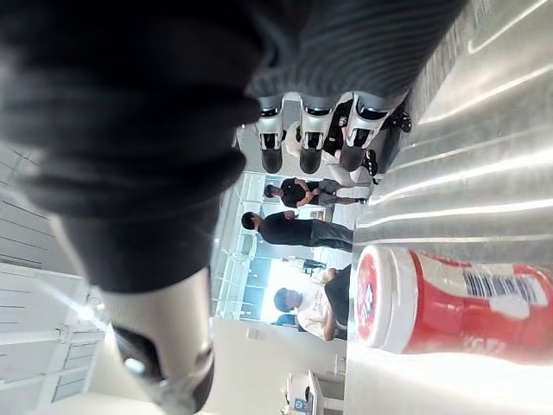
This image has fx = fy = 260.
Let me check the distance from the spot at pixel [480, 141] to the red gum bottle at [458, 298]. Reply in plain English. The distance is about 6.8 in.
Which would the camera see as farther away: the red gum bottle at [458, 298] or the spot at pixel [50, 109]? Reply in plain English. It's the red gum bottle at [458, 298].
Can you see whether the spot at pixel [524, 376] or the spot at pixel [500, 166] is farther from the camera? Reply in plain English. It's the spot at pixel [500, 166].
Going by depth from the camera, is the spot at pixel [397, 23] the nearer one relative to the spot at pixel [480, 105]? yes
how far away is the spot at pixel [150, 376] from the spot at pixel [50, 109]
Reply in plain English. Around 2.7 in, point to point.
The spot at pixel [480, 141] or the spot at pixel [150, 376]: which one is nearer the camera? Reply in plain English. The spot at pixel [150, 376], I think.
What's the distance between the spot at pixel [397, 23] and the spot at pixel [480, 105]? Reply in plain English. I get 9.1 in.
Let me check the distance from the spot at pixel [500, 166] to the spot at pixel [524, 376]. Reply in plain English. My estimate is 5.6 in.
